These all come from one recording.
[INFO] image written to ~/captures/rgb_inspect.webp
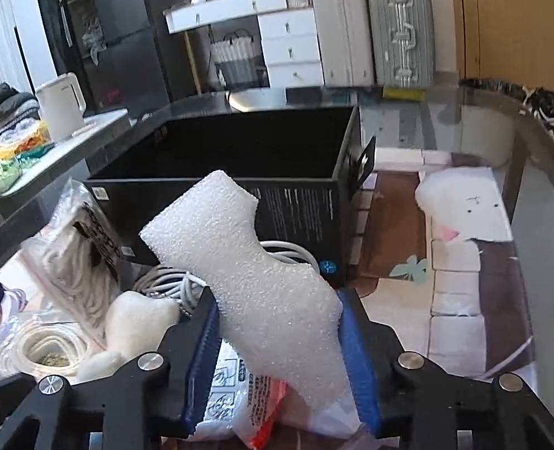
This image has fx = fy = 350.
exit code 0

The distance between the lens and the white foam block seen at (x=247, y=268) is 11 cm.
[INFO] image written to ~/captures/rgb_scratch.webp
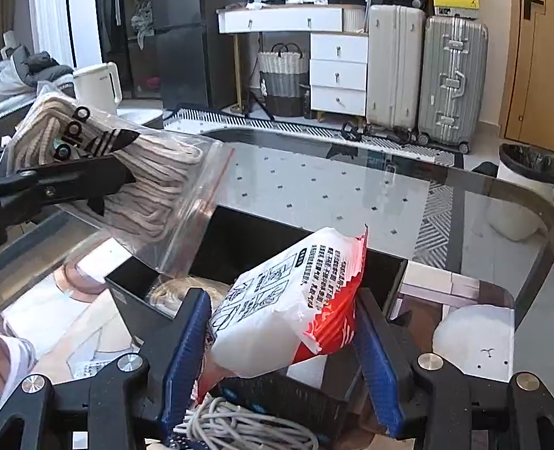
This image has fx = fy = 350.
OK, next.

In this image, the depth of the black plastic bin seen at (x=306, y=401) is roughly 16 cm.
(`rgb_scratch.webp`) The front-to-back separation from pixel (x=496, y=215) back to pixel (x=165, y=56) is 188 cm.
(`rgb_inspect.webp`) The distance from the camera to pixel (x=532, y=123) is 37 cm.
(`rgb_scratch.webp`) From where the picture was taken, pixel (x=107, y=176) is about 15 cm away.
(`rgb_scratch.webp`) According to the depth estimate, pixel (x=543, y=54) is 147 cm from the camera.
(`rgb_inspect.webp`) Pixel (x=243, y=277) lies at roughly 11 cm from the camera.
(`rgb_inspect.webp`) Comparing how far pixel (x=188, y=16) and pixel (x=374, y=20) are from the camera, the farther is pixel (x=188, y=16).
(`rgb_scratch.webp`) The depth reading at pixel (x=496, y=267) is 33 cm.
